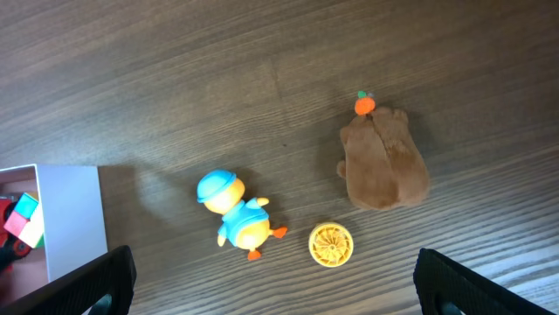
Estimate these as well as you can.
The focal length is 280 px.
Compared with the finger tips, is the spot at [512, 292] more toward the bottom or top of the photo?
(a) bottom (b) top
(a)
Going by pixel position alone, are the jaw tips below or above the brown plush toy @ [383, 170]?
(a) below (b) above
(a)
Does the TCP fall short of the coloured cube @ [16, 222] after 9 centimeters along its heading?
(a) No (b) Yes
(b)
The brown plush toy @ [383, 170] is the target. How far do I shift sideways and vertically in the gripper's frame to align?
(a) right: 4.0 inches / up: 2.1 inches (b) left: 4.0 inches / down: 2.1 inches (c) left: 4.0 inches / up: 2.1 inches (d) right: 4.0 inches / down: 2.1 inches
(d)
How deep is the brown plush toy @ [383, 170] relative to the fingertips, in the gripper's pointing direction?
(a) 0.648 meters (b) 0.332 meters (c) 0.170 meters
(c)
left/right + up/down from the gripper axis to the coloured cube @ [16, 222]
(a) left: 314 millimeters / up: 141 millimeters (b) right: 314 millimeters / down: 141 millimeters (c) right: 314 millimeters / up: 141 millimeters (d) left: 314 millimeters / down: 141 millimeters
(d)
